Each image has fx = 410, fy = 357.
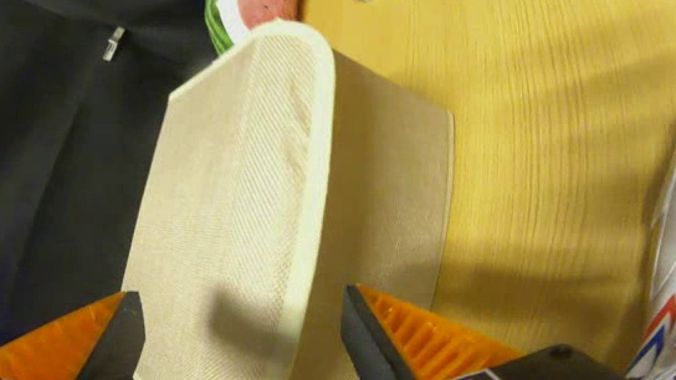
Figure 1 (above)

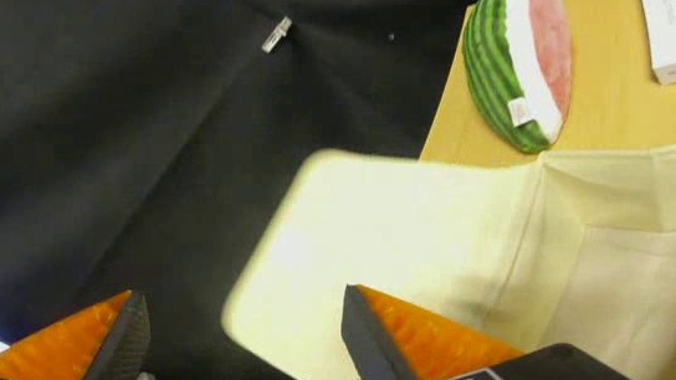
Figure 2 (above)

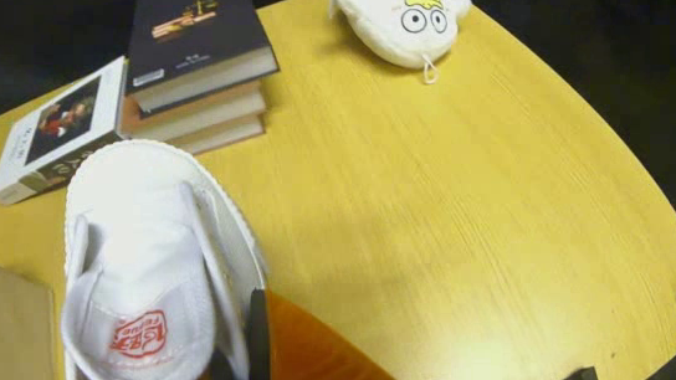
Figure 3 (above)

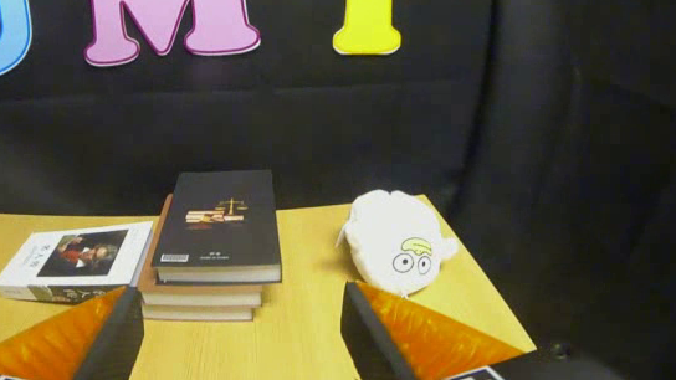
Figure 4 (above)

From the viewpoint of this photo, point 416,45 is 866 mm away.
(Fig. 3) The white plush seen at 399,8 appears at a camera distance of 424 mm.
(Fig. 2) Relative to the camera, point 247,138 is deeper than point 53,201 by 192 mm.
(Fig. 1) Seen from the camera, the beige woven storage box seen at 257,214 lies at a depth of 202 mm.
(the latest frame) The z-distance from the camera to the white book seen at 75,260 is 525 mm.
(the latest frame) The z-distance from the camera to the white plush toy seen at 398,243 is 561 mm.
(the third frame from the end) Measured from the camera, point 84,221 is 718 mm away.
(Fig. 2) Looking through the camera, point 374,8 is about 811 mm away.
